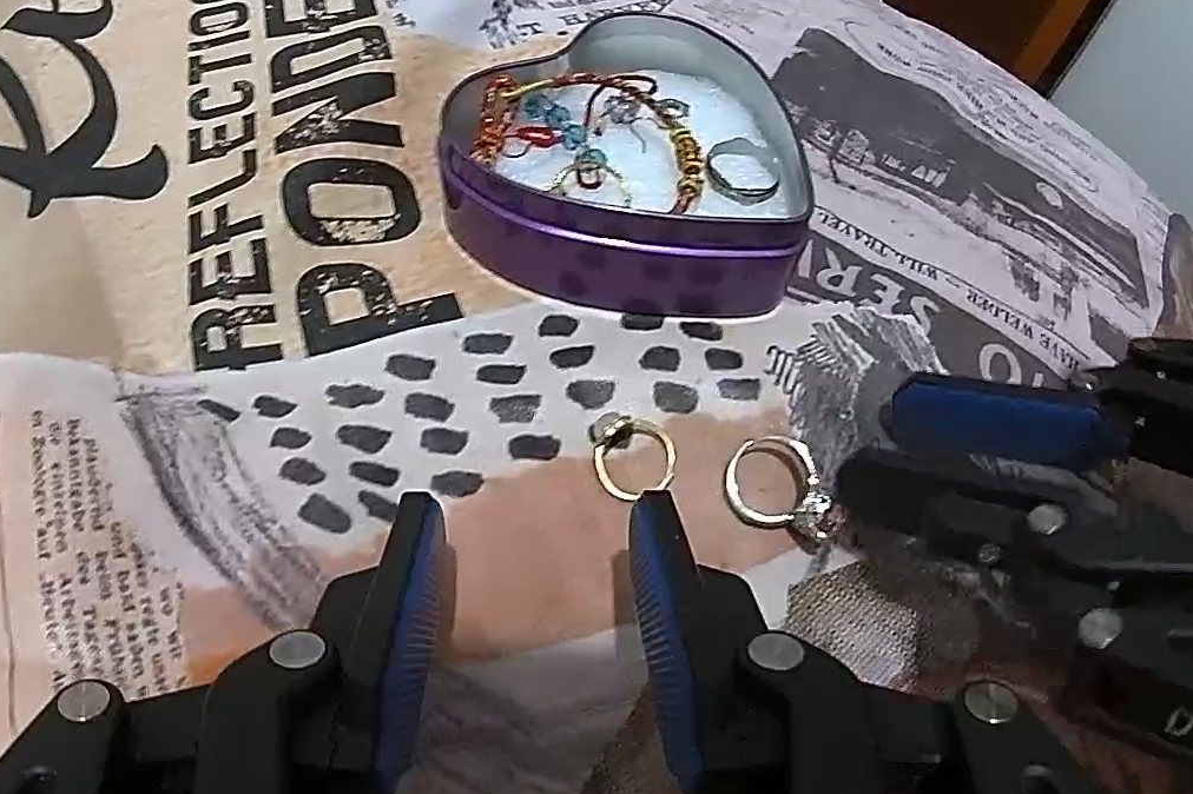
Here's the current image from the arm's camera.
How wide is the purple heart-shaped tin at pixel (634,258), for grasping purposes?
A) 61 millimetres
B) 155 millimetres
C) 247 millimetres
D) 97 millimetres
D
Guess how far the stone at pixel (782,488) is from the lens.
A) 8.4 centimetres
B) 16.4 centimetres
B
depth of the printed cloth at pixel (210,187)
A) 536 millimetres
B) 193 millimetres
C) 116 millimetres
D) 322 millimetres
B
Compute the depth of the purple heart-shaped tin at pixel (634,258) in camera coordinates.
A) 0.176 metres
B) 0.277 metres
A
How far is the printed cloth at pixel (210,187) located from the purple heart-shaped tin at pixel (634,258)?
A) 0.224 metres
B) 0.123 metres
B
